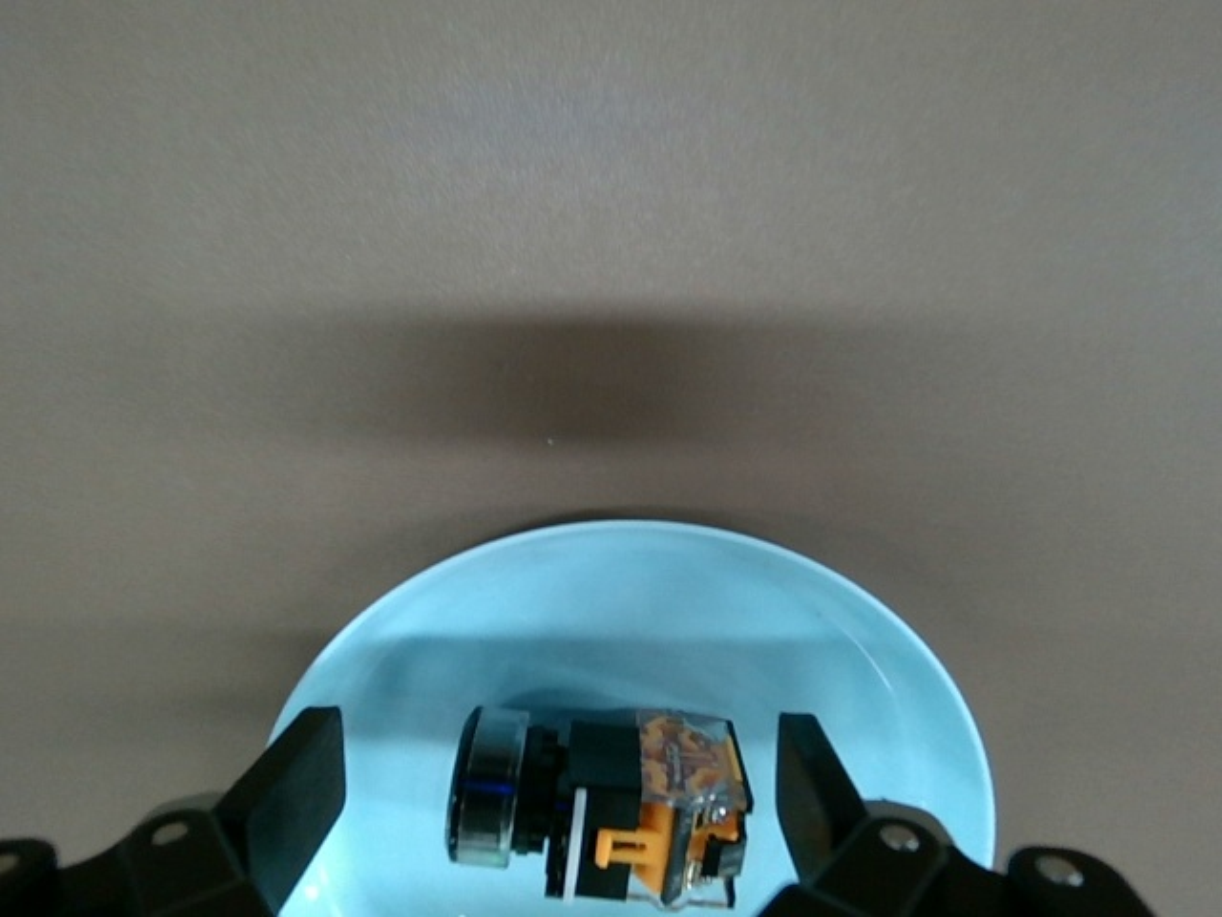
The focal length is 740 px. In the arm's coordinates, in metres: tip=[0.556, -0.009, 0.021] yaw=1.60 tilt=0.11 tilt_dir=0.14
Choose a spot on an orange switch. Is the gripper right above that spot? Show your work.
Orange switch: pixel (602, 812)
Spot straight below the gripper: (571, 673)
Error right in the image ≈ 0.008 m
Error up in the image ≈ -0.015 m
Image right, in the arm's axes = (cos(yaw), sin(yaw)) = (cos(1.60), sin(1.60)) = (-0.029, 1.000)
Image up, in the arm's axes = (-sin(yaw), cos(yaw)) = (-1.000, -0.029)
Move = error right · image right + error up · image up = 0.008 · (-0.029, 1.000) + (-0.015) · (-1.000, -0.029) = (0.015, 0.008) m
New position = tip + move = (0.556, -0.009) + (0.015, 0.008) = (0.571, -0.001) m
Length of the move = √(0.015² + 0.008²) = 0.017 m
Lined up (within 0.02 m)? 0.017 < 0.02, so yes
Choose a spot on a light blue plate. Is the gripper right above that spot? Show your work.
Light blue plate: pixel (631, 574)
Spot straight below the gripper: (571, 673)
Error right in the image ≈ 0.016 m
Error up in the image ≈ 0.029 m
Image right, in the arm's axes = (cos(yaw), sin(yaw)) = (cos(1.60), sin(1.60)) = (-0.029, 1.000)
Image up, in the arm's axes = (-sin(yaw), cos(yaw)) = (-1.000, -0.029)
Move = error right · image right + error up · image up = 0.016 · (-0.029, 1.000) + 0.029 · (-1.000, -0.029) = (-0.029, 0.015) m
New position = tip + move = (0.556, -0.009) + (-0.029, 0.015) = (0.527, 0.006) m
Length of the move = √((-0.029)² + 0.015²) = 0.033 m
Lined up (within 0.02 m)? 0.033 ≥ 0.02, so no
